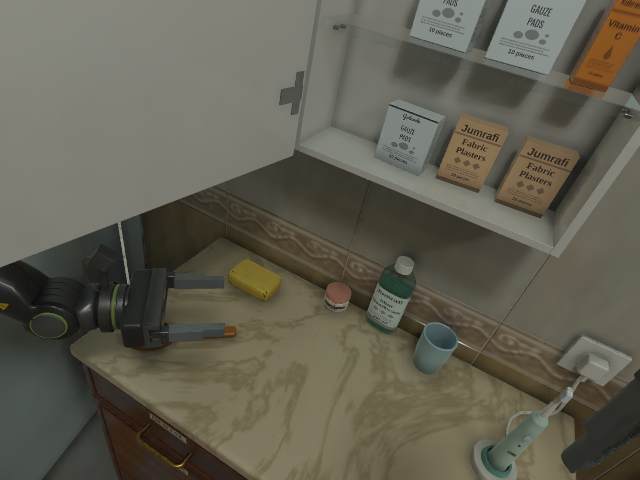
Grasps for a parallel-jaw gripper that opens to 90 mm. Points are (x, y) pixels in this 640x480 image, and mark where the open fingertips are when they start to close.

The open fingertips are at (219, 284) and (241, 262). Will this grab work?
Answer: No

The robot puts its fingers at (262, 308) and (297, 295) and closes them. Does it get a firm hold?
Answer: No

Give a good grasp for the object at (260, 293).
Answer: [[248, 298], [281, 284]]

